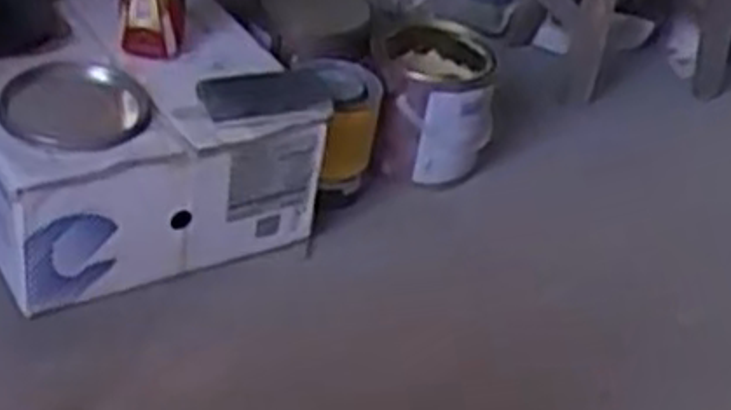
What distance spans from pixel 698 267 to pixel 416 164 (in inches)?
13.97

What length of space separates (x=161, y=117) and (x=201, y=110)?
0.047 metres

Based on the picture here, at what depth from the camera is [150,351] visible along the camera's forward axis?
1.146 metres

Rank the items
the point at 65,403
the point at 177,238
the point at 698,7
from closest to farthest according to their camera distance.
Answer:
the point at 65,403 → the point at 177,238 → the point at 698,7

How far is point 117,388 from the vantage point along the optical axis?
1.099 meters

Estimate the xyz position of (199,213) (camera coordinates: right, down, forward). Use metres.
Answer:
(-0.171, 0.009, 1.171)

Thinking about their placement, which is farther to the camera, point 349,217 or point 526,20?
point 526,20

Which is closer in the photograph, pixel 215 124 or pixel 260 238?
pixel 215 124

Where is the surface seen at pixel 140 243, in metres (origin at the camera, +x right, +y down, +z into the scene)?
(-0.228, 0.039, 1.149)

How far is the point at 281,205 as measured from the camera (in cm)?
123.1

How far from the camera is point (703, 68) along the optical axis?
1828mm

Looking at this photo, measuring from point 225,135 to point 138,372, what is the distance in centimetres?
25.1

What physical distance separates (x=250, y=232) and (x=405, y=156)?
22.2 cm

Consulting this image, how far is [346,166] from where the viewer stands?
124.2cm

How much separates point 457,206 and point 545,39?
389 mm

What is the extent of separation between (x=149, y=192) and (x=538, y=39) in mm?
753

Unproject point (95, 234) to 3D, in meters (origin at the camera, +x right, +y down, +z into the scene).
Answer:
(-0.265, 0.029, 1.112)

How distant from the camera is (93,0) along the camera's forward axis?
124.7cm

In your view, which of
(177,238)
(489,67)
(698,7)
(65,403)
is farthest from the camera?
(698,7)

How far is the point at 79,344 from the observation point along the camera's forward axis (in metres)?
1.125

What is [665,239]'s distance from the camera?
1.397 m

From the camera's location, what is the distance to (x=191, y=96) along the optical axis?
1.161 meters
